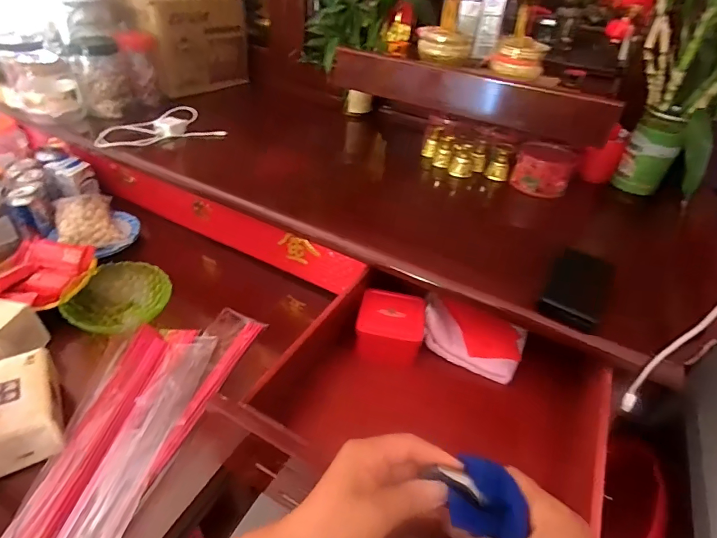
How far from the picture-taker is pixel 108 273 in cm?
73.2

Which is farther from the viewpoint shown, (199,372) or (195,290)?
(195,290)

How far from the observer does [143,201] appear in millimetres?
954

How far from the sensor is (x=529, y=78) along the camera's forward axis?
685 mm

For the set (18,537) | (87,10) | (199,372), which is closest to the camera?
(18,537)

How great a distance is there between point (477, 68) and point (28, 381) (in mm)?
838

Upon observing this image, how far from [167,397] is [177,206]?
0.514m

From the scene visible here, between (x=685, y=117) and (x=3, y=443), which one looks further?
(x=685, y=117)

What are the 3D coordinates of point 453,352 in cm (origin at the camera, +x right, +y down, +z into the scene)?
(14.3, 12.6, 62.1)

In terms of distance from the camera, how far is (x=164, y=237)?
3.246 feet

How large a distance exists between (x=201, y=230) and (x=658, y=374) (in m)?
0.886

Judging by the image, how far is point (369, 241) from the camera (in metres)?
1.228

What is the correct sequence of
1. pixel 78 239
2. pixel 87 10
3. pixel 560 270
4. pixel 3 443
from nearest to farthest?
pixel 3 443, pixel 560 270, pixel 78 239, pixel 87 10

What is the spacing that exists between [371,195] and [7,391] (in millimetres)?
906

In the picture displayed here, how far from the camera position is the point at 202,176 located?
1149 millimetres

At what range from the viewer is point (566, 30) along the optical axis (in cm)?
91.3

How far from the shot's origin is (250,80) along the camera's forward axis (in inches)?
47.03

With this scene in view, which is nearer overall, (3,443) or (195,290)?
(3,443)

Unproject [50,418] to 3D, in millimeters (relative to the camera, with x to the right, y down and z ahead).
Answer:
(-390, 189, 516)

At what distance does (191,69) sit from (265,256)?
1.694 feet

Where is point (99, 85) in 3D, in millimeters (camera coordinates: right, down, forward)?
(-567, -401, 894)

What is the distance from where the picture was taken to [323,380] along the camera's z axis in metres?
0.601

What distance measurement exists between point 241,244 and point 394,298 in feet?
1.760
